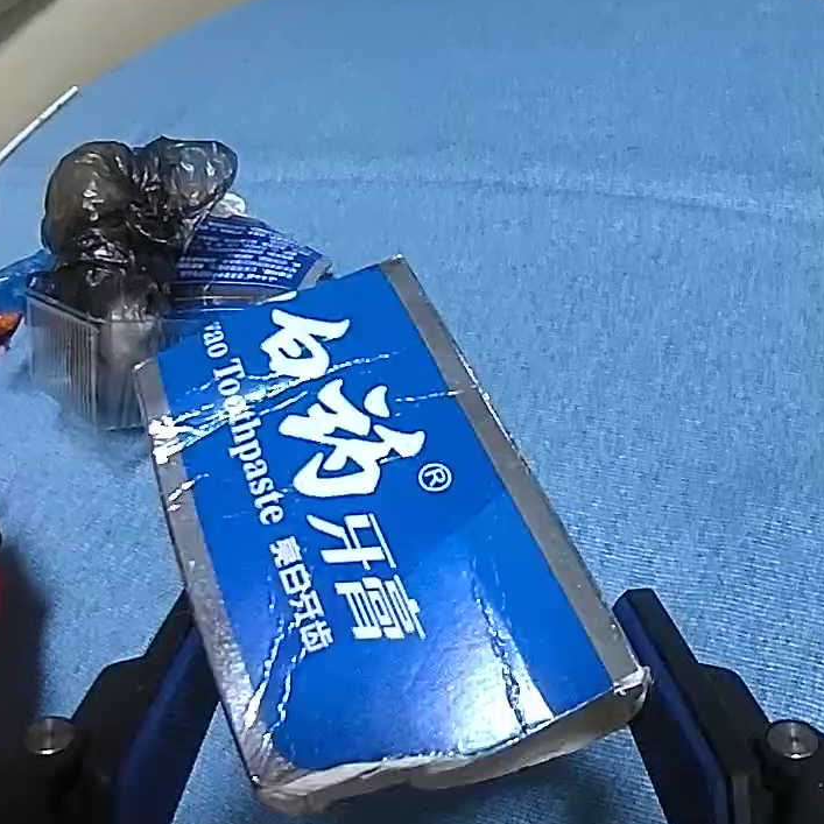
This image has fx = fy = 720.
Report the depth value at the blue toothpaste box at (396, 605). approximately 9.5 centimeters
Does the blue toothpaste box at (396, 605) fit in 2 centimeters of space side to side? nope
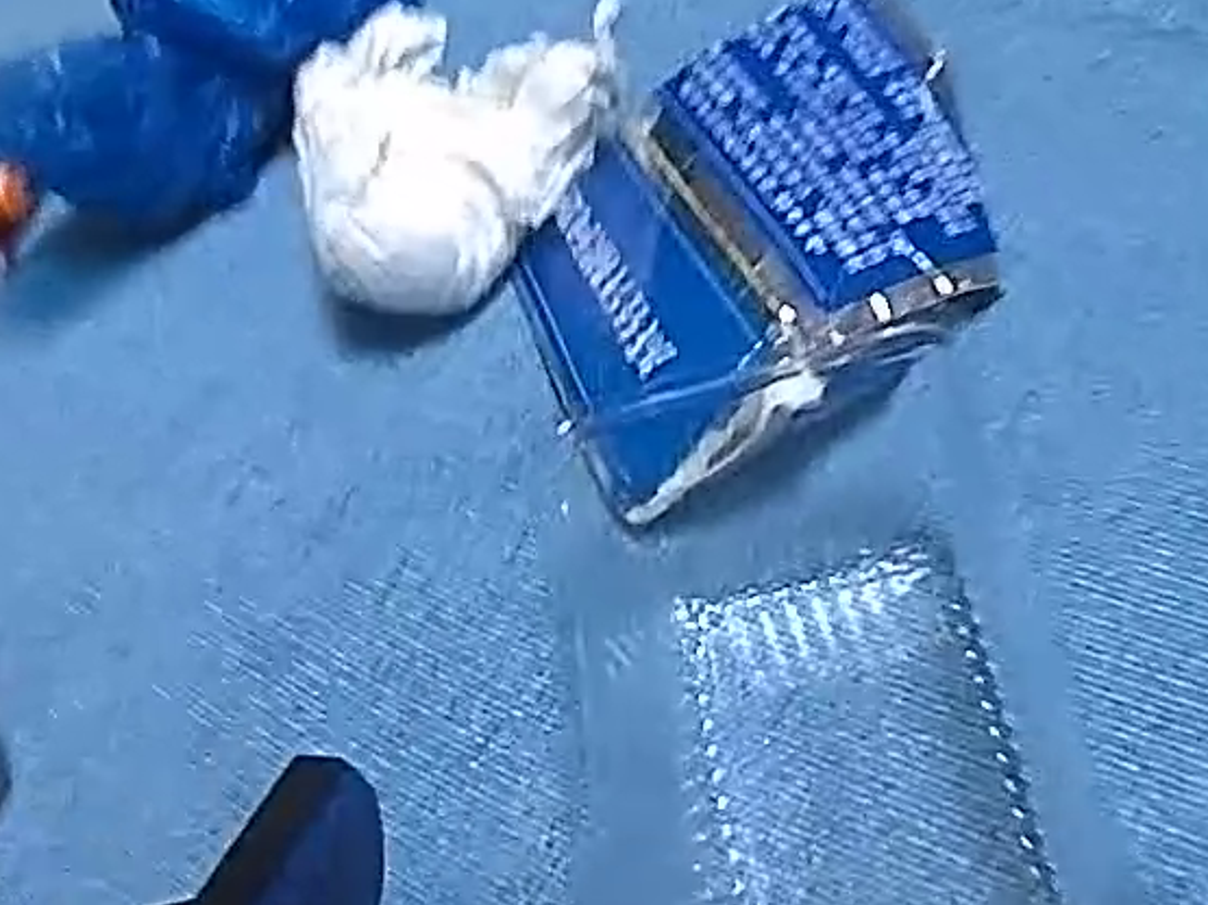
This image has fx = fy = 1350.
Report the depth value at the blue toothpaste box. approximately 20.8 centimeters
